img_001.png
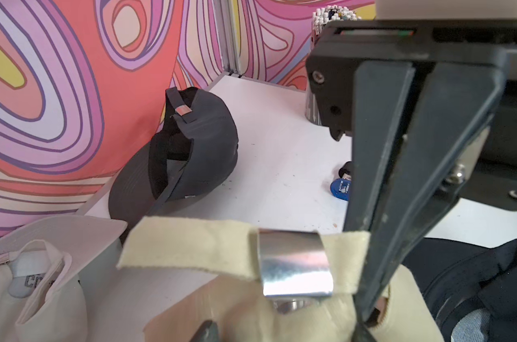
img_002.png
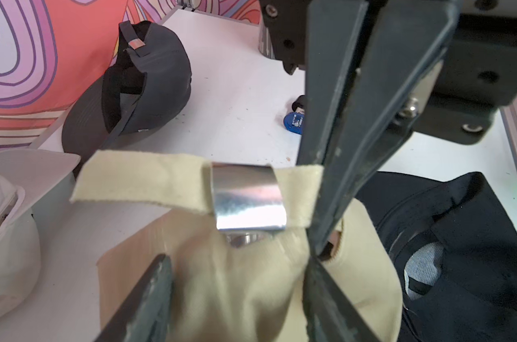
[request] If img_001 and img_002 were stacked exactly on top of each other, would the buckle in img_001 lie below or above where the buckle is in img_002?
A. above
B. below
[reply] B
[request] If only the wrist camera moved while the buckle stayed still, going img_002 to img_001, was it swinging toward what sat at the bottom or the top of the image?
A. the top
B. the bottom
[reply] A
